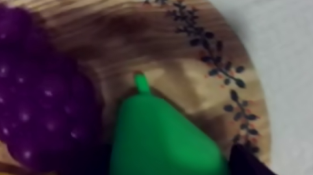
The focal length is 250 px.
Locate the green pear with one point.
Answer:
(164, 163)

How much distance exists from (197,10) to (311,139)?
153 millimetres

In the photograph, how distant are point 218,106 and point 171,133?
0.222ft

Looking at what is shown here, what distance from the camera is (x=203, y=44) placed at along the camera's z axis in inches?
6.64

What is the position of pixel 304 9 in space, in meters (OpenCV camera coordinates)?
(0.136, -0.074, 0.198)

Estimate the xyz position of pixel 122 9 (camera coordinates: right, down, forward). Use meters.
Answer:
(-0.023, -0.051, 0.161)

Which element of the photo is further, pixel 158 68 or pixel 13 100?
pixel 158 68

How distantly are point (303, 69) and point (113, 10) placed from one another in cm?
16.4

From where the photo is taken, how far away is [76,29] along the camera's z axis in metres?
0.157

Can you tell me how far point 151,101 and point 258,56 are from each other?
0.102 metres

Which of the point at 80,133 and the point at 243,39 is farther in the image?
the point at 243,39

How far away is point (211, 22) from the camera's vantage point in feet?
0.556

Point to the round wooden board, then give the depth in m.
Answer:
(150, 38), 0.165 m

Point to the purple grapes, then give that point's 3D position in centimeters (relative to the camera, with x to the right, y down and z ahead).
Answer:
[28, 84], at (-6.3, -0.2, 11.2)

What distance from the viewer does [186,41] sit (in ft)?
0.549

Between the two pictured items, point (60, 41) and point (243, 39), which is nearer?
point (60, 41)

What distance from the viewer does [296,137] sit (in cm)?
19.1

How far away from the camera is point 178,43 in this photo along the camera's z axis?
16.7 centimetres

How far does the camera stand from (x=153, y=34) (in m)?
0.165

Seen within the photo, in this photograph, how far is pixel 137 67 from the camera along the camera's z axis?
0.538 ft
